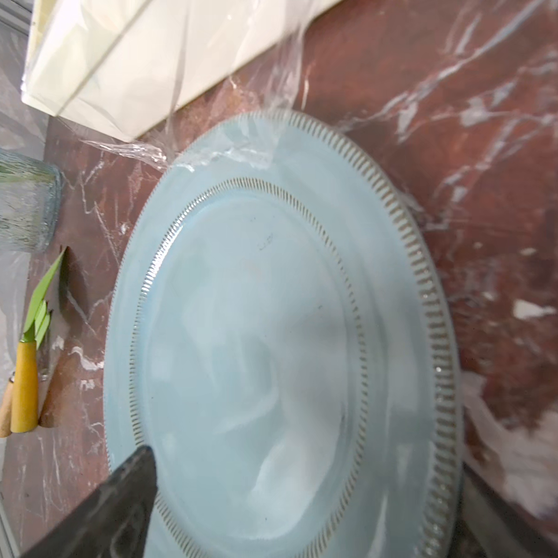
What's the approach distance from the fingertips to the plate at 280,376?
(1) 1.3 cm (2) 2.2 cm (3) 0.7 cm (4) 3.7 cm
(4) 3.7 cm
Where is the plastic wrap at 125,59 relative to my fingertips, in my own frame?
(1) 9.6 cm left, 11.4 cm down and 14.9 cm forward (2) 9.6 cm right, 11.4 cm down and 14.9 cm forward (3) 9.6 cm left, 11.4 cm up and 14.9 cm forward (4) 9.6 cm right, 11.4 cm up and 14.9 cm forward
(3) 9.6 cm left, 11.4 cm up and 14.9 cm forward
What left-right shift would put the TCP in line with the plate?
0.5 cm left.
